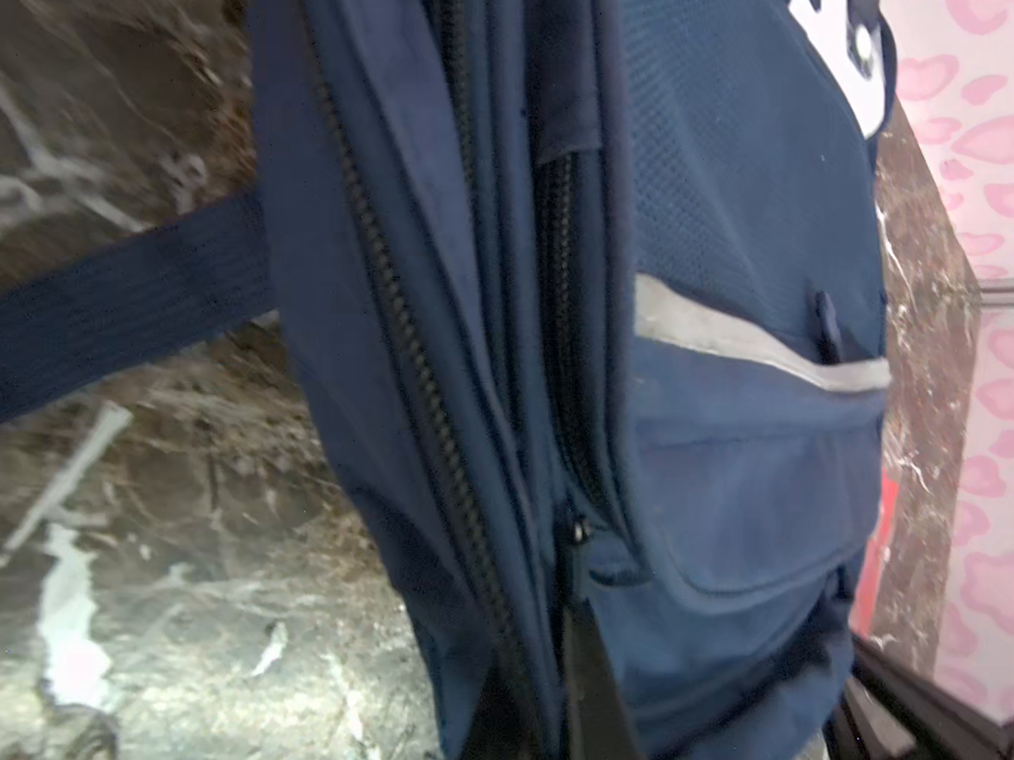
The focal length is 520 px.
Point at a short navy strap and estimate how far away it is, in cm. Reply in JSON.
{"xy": [54, 342], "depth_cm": 13.1}
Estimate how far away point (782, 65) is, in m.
0.199
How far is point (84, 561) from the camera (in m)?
0.137
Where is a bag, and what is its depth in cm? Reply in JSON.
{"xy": [577, 57], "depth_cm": 8.8}
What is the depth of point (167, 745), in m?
0.149
